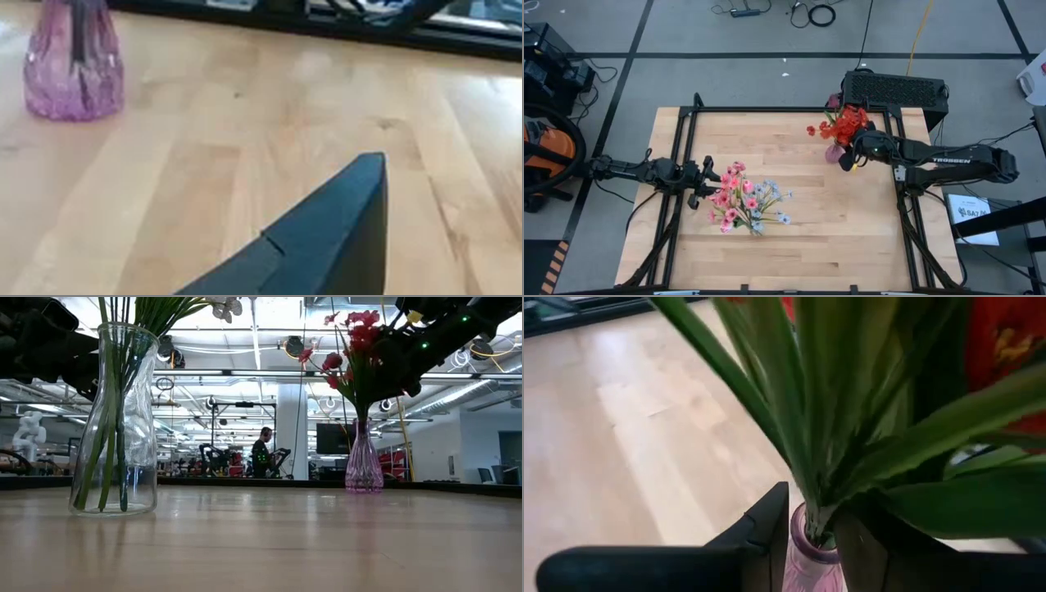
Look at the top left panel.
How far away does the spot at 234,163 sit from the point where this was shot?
0.480 m
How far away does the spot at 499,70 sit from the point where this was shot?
0.716 m
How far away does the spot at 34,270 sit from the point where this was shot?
0.371 m
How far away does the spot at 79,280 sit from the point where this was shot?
0.366 m
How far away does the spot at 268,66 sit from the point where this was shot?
0.652 m
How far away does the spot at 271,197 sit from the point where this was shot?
0.445 m
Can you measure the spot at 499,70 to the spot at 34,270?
0.543 m
